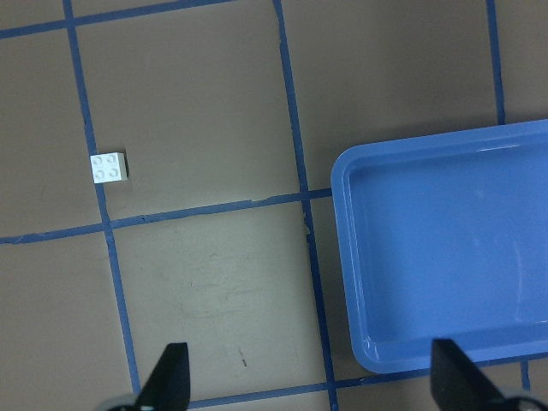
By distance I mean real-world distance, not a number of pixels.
Distance, point [34, 149] to point [40, 218]? About 0.083 m.
Depth estimate for point [20, 19], please. About 0.460 m.
If I'm looking through this camera, how far away is point [210, 197]? About 0.476 m.
Give me the depth of point [146, 209]. About 0.478 m.
